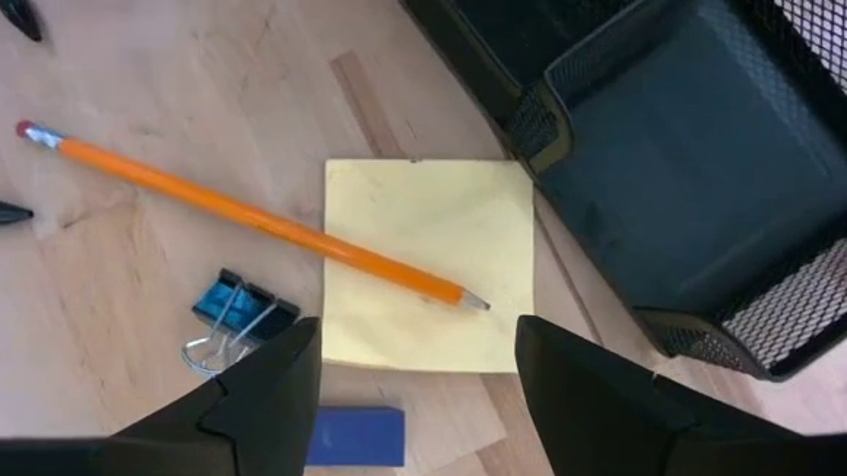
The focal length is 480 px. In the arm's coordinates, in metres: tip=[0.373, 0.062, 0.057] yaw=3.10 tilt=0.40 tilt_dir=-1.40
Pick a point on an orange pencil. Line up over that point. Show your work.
Orange pencil: at (247, 216)
Spot straight below the gripper: (428, 317)
Gap right in the picture ≈ -0.066 m
Gap up in the picture ≈ 0.036 m
Picture right, in the arm's axes = (cos(yaw), sin(yaw)) = (cos(3.10), sin(3.10)) = (-0.999, 0.042)
Picture up, in the arm's axes = (-sin(yaw), cos(yaw)) = (-0.042, -0.999)
Move = gap right × picture right + gap up × picture up = -0.066 × (-0.999, 0.042) + 0.036 × (-0.042, -0.999) = (0.064, -0.039) m
Target = tip + move = (0.373, 0.062) + (0.064, -0.039) = (0.437, 0.023) m
Length of the move = √(0.064² + (-0.039)²) = 0.075 m
Lined up before the move (within 0.02 m)? 0.075 ≥ 0.02, so no
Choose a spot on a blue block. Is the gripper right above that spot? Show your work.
Blue block: at (354, 435)
Spot straight below the gripper: (428, 317)
Gap right in the picture ≈ -0.026 m
Gap up in the picture ≈ -0.042 m
Picture right, in the arm's axes = (cos(yaw), sin(yaw)) = (cos(3.10), sin(3.10)) = (-0.999, 0.042)
Picture up, in the arm's axes = (-sin(yaw), cos(yaw)) = (-0.042, -0.999)
Move = gap right × picture right + gap up × picture up = -0.026 × (-0.999, 0.042) + (-0.042) × (-0.042, -0.999) = (0.028, 0.041) m
Target = tip + move = (0.373, 0.062) + (0.028, 0.041) = (0.401, 0.103) m
Length of the move = √(0.028² + 0.041²) = 0.050 m
Lined up (within 0.02 m)? 0.050 ≥ 0.02, so no
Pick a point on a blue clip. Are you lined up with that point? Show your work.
Blue clip: at (230, 310)
Spot straight below the gripper: (428, 317)
Gap right in the picture ≈ -0.070 m
Gap up in the picture ≈ 0.002 m
Picture right, in the arm's axes = (cos(yaw), sin(yaw)) = (cos(3.10), sin(3.10)) = (-0.999, 0.042)
Picture up, in the arm's axes = (-sin(yaw), cos(yaw)) = (-0.042, -0.999)
Move = gap right × picture right + gap up × picture up = -0.070 × (-0.999, 0.042) + 0.002 × (-0.042, -0.999) = (0.070, -0.005) m
Target = tip + move = (0.373, 0.062) + (0.070, -0.005) = (0.443, 0.057) m
Length of the move = √(0.070² + (-0.005)²) = 0.070 m
Lined up (within 0.02 m)? 0.070 ≥ 0.02, so no
